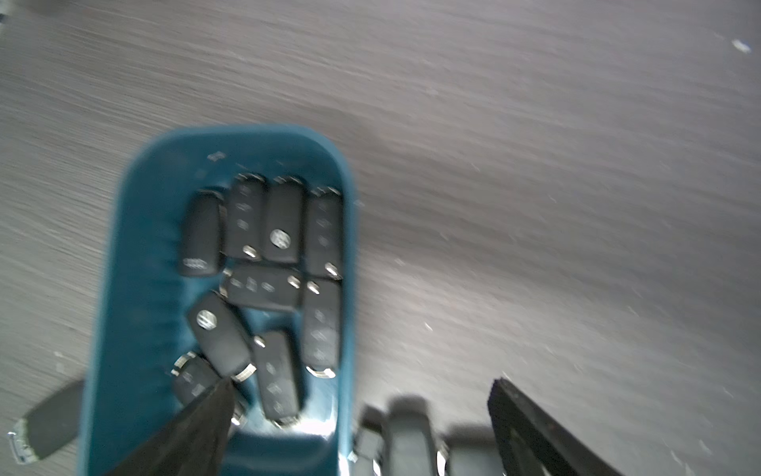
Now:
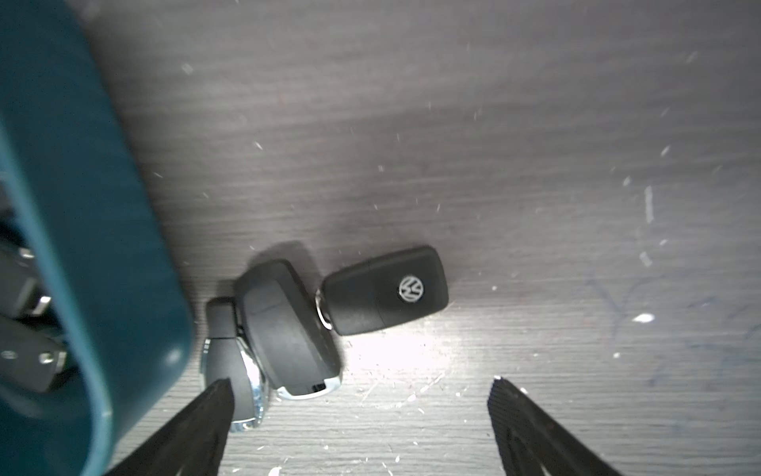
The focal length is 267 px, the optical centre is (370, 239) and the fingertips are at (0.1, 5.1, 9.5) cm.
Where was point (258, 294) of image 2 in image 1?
[406, 438]
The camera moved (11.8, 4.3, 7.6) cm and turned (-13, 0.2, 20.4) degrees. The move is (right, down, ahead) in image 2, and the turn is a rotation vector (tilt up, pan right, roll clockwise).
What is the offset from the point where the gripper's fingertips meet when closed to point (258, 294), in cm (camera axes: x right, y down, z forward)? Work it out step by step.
Match in image 1: (406, 438)
Lens distortion: small
Corrected for the turn = (406, 438) rotated by (13, -0.2, -20.4) degrees = (450, 336)
Parallax in x = 450 - 258 = 192 px
Pixels from centre = 450 - 370 = 80 px
Depth = (focal length × move right - pixels from centre × move ahead) / parallax = (267 × 11.8 - 80 × 7.6) / 192 = (3150.6 - 608) / 192 = 2542.6 / 192 = 13.2 cm
Right of the camera = (x - centre x) × depth / focal length = (258 - 370) × 13.2 / 267 = -5.5 cm
Down from the camera = (y - centre y) × depth / focal length = (294 - 239) × 13.2 / 267 = 2.7 cm
Offset = (right, down, depth) - fingertips = (-5.5, 2.7, 13.2) - (0.1, 5.1, 9.5) = (-5.6, -2.4, 3.7) cm
Between the fingers? no
